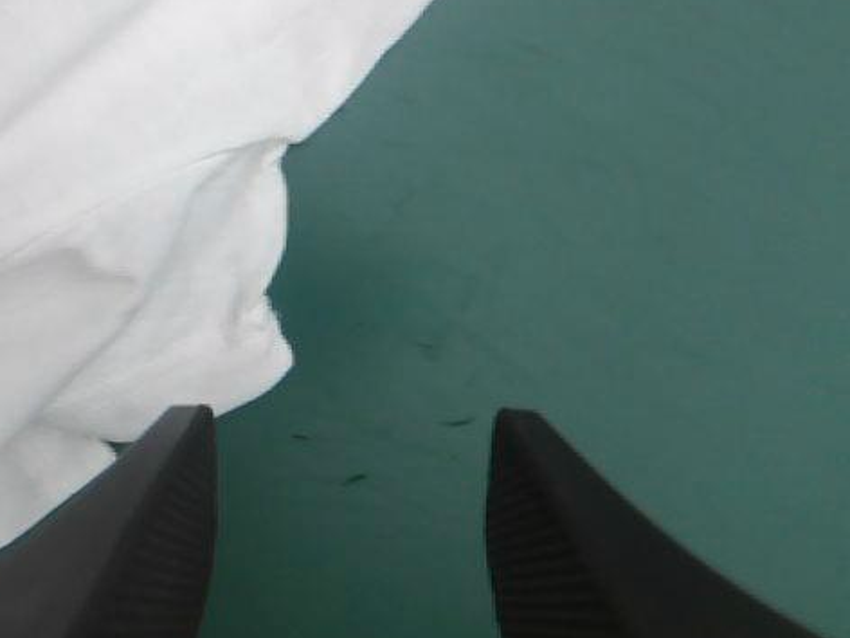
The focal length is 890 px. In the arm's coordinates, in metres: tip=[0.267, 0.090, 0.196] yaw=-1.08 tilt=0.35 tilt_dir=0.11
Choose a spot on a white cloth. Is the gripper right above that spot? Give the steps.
White cloth: pixel (51, 62)
Going straight down, the gripper lands at: (290, 341)
Offset right in the picture ≈ -0.059 m
Offset up in the picture ≈ 0.069 m
Picture right, in the arm's axes = (cos(yaw), sin(yaw)) = (cos(-1.08), sin(-1.08)) = (0.471, -0.882)
Picture up, in the arm's axes = (-sin(yaw), cos(yaw)) = (0.882, 0.471)
Move = offset right × picture right + offset up × picture up = -0.059 × (0.471, -0.882) + 0.069 × (0.882, 0.471) = (0.033, 0.085) m
Goal = tip + move = (0.267, 0.090) + (0.033, 0.085) = (0.300, 0.175) m
Length of the move = √(0.033² + 0.085²) = 0.091 m
Lined up (within 0.02 m)? 0.091 ≥ 0.02, so no
